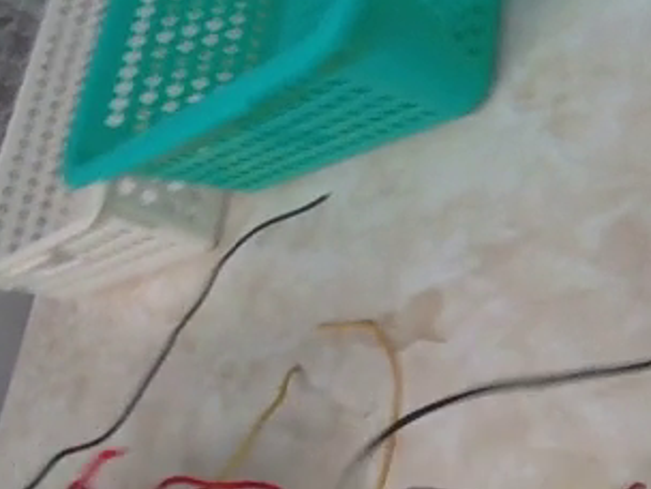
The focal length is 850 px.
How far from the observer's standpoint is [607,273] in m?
0.295

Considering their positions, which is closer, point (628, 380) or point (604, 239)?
point (628, 380)

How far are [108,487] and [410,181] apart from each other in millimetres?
291

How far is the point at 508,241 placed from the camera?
34.0 centimetres

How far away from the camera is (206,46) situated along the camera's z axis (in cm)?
53.9

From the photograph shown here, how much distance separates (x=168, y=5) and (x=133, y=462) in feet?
0.921

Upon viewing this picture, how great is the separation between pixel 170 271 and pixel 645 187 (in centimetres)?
35.9

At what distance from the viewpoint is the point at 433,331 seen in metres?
0.355

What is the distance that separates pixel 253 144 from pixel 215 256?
0.138m

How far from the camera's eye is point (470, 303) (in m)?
0.344

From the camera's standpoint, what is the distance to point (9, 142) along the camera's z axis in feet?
2.361

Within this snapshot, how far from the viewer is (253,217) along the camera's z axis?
0.516 metres

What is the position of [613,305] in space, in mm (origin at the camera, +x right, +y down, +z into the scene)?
(101, 21, 288)

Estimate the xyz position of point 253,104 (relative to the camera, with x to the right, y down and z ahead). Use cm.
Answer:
(-2.7, -5.3, 33.2)

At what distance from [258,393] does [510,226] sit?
17.3 centimetres

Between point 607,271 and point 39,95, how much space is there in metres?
0.580

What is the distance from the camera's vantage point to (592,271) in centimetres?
30.1

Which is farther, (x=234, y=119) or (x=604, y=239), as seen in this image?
(x=234, y=119)

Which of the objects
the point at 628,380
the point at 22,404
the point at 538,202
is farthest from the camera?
the point at 22,404

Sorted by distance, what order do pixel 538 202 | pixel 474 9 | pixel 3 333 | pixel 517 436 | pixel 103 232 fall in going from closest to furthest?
pixel 517 436
pixel 538 202
pixel 474 9
pixel 103 232
pixel 3 333

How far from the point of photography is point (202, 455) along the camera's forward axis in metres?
0.466

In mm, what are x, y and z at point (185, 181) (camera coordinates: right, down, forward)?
(-78, -35, 484)

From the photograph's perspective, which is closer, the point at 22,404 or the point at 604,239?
the point at 604,239
